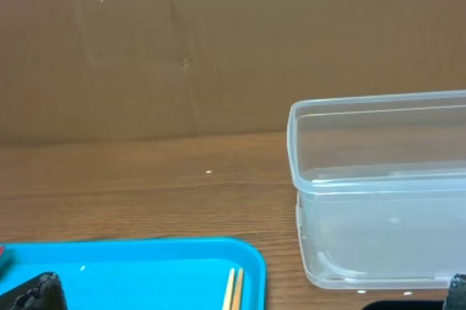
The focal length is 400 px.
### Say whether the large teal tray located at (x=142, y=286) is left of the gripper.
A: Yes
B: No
A

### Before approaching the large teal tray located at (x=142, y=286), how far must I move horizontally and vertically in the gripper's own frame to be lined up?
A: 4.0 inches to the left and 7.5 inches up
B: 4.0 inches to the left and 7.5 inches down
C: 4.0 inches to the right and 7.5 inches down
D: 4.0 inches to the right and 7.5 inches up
B

